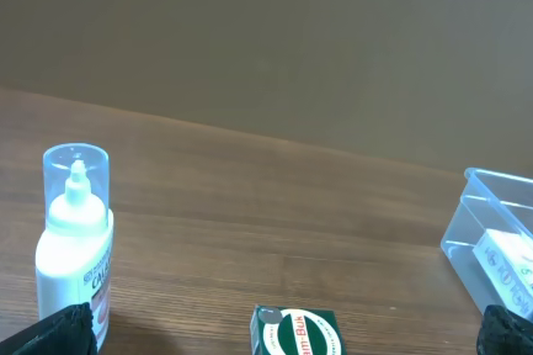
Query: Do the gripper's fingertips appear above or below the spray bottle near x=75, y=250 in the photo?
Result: below
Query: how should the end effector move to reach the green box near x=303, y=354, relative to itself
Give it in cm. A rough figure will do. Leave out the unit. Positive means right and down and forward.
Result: +1, +14, +11
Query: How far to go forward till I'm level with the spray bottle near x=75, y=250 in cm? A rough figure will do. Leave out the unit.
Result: 9
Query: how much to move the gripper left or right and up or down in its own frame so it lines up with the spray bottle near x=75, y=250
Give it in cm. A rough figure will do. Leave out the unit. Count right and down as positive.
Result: -10, +4
